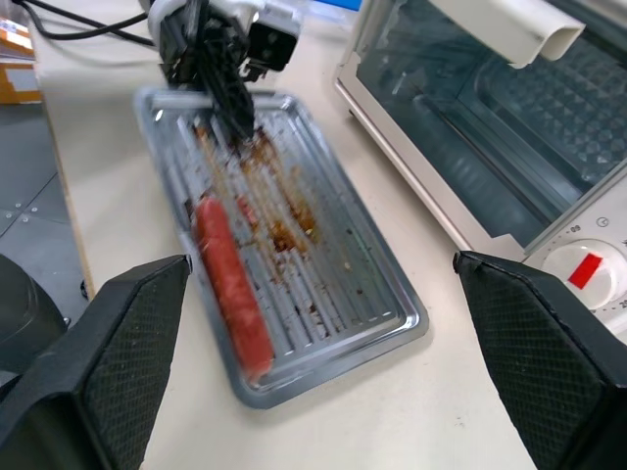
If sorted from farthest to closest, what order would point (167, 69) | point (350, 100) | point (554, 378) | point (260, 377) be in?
point (350, 100) → point (167, 69) → point (260, 377) → point (554, 378)

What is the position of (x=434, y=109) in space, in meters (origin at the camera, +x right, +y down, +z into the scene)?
(0.150, -0.149, 0.457)

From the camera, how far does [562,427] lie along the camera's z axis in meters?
0.063

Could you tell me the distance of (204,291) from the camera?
0.227 metres

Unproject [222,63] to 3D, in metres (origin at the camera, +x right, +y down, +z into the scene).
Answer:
(-0.061, -0.123, 0.276)

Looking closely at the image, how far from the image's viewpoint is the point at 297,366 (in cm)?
23.0

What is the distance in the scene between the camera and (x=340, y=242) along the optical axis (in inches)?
11.85

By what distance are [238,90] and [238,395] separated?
20.7 cm

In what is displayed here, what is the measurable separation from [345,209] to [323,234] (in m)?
0.036

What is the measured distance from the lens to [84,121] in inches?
12.63

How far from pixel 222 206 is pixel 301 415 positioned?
14.6cm

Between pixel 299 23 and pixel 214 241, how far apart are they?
0.202 meters

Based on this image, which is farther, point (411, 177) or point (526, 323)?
point (411, 177)

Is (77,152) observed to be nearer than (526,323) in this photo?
No

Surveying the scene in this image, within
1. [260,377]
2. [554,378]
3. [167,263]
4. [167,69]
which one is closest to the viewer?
[554,378]

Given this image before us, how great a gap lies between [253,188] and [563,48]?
0.723 feet

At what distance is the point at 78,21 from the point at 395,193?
0.354 meters

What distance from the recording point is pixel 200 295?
22.6 centimetres

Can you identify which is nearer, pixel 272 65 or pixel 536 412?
pixel 536 412

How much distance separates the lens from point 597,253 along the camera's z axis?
9.36 inches

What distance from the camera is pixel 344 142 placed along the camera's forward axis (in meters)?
0.418

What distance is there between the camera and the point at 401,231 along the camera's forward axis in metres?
0.351

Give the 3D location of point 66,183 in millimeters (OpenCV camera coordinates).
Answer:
(-176, -37, 278)
